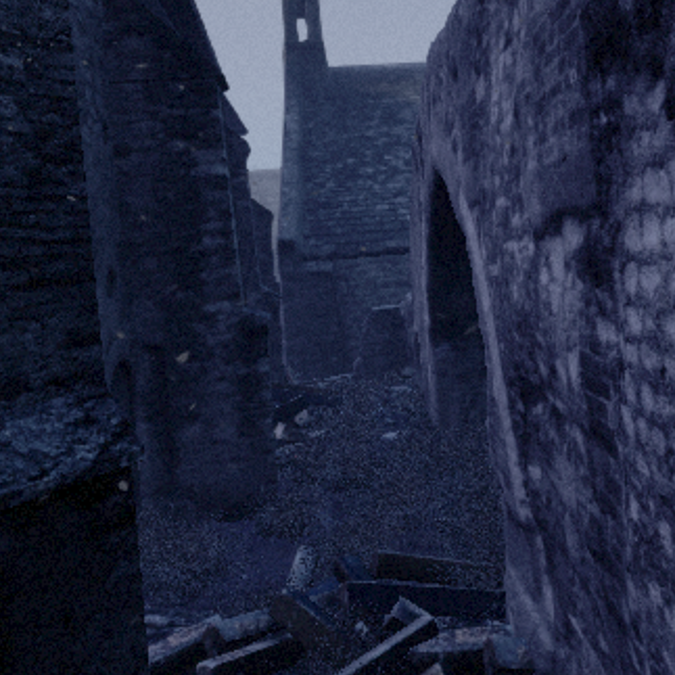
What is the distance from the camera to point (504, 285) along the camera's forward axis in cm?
377

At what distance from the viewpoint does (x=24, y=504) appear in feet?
8.79

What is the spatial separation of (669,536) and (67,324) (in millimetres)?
2383

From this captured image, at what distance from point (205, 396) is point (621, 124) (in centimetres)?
650

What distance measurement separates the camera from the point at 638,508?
2.24m

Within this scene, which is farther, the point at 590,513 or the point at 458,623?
the point at 458,623

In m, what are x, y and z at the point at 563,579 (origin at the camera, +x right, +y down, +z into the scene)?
(1.15, 1.18, 3.58)

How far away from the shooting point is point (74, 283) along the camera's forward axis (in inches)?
117

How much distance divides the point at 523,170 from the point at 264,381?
17.1 ft

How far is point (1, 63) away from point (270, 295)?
9.34m

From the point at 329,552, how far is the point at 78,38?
5357mm

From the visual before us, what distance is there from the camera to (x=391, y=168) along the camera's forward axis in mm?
17805

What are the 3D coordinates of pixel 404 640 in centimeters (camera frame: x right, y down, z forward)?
(44, 182, 456)

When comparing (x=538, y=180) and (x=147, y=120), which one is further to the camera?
(x=147, y=120)

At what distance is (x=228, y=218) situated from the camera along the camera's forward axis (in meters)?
7.59

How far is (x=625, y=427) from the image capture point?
2.25m

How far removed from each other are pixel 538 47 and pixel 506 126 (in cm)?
68

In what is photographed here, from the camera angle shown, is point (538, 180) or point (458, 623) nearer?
point (538, 180)

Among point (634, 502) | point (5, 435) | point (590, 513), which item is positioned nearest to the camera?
point (634, 502)

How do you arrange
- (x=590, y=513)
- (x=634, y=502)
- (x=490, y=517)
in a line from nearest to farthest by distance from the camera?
(x=634, y=502)
(x=590, y=513)
(x=490, y=517)

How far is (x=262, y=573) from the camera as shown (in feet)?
22.2

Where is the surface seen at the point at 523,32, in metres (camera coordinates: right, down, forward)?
(0.91, -1.50, 3.01)

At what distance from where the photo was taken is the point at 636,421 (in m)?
2.13
